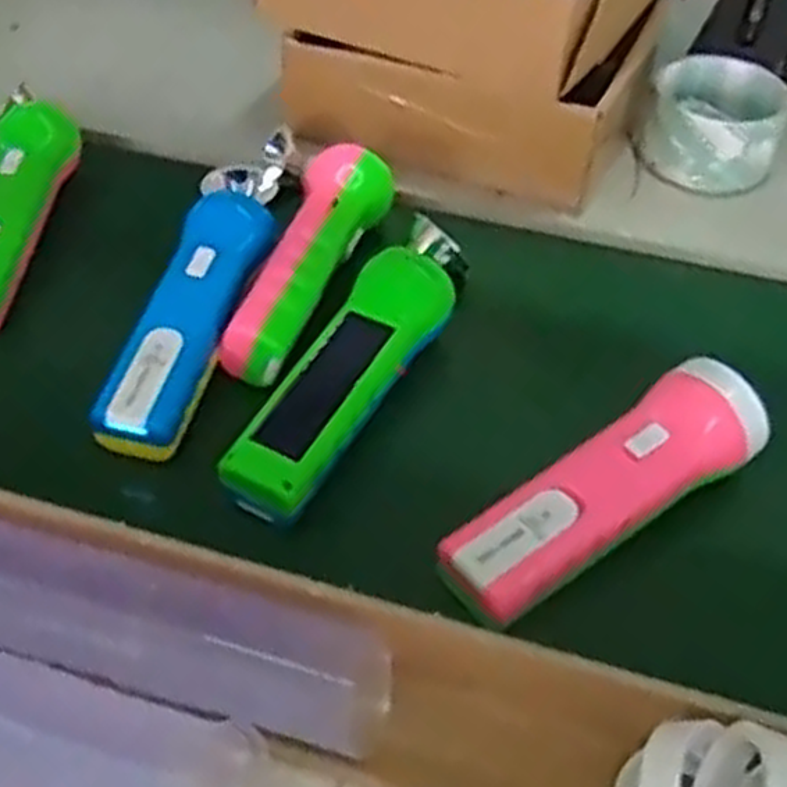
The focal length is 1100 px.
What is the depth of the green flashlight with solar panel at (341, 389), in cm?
55.3
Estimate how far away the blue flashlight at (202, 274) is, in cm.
59.1
